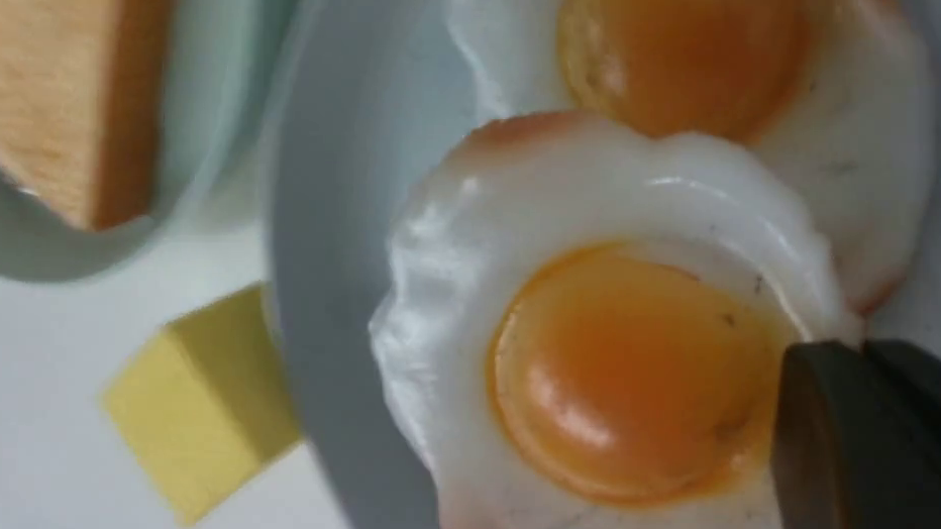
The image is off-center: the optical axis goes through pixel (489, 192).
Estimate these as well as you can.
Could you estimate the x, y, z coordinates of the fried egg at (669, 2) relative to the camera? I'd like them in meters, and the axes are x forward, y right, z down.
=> [0.140, 0.027, -0.029]
